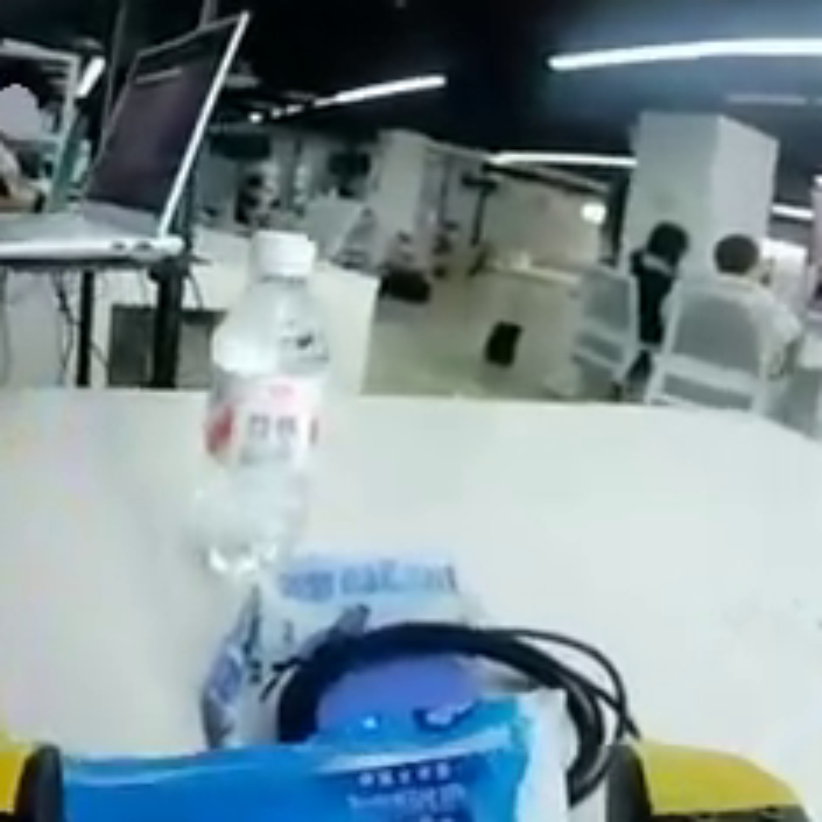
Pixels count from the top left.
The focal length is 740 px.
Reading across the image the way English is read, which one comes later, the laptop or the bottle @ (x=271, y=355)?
the bottle
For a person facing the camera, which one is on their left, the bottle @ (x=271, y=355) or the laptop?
the bottle
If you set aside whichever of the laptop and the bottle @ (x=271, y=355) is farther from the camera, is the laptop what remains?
no
